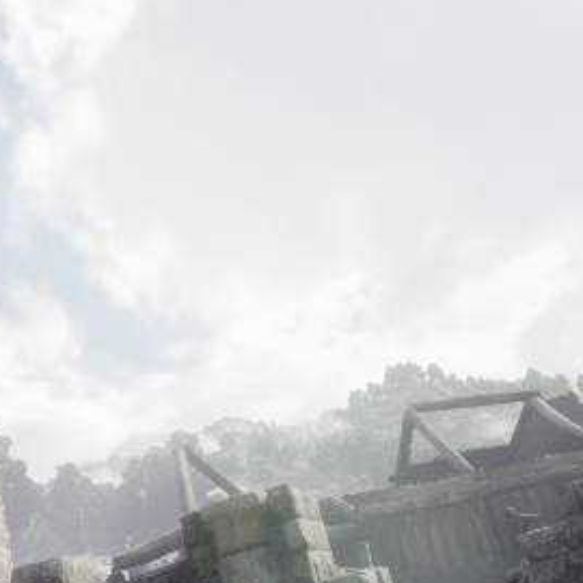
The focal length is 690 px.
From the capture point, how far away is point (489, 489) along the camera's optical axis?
22.4 m

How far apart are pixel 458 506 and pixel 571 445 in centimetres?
612

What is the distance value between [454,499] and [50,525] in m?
49.0

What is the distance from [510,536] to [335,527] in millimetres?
4697

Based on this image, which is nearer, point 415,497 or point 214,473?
point 415,497

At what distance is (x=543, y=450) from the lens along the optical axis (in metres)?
27.9

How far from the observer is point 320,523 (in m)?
8.25

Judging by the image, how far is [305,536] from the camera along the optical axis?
7195 millimetres

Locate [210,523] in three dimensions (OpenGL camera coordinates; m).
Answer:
(-0.89, -2.49, -7.19)

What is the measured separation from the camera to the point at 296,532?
283 inches

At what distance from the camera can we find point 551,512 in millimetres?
22419

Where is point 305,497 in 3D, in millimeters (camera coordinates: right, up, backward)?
(108, -2405, -7941)

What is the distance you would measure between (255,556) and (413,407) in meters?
21.8

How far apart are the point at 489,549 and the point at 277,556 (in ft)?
54.3

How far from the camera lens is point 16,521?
198 ft

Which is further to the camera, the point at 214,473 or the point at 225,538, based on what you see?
the point at 214,473

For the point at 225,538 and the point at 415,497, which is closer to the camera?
the point at 225,538

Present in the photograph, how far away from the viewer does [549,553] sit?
447 inches

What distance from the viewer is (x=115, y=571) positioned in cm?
1816

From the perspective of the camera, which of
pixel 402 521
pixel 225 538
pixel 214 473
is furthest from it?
pixel 214 473

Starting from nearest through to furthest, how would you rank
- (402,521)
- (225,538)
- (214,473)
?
(225,538) < (402,521) < (214,473)

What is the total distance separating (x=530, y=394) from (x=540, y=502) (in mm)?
6667

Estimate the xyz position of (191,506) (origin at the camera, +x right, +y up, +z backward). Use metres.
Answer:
(-3.40, -7.14, -22.20)
